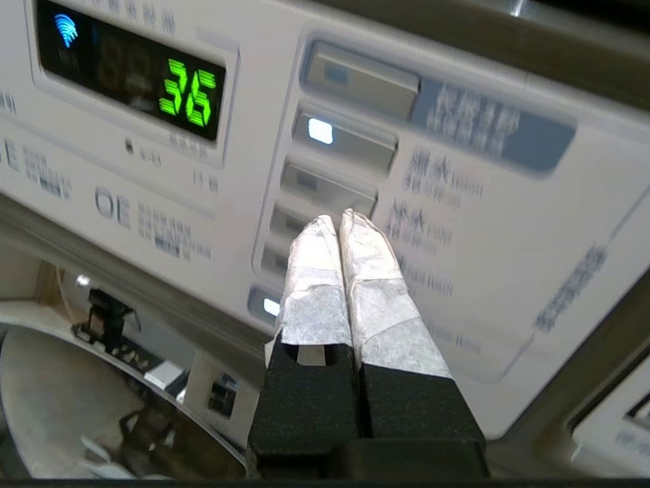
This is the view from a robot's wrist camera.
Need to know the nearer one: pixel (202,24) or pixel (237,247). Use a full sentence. In the comparison between pixel (202,24) and pixel (237,247), the closer to the camera is pixel (202,24).
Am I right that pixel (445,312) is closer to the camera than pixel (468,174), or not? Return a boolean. false
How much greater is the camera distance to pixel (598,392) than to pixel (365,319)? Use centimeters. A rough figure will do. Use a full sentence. Pixel (598,392) is more remote from the camera than pixel (365,319) by 3 cm.
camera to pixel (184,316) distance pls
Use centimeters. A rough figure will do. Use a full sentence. Looking through the camera, pixel (184,316) is about 17 cm away.
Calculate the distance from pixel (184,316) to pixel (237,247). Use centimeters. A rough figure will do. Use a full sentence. The distance of pixel (184,316) from pixel (237,247) is about 5 cm.
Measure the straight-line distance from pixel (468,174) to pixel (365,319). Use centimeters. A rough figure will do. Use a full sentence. Pixel (468,174) and pixel (365,319) sit about 4 cm from each other.
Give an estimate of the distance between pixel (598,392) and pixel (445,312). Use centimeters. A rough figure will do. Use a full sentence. Taking depth into account, pixel (598,392) and pixel (445,312) are 5 cm apart.
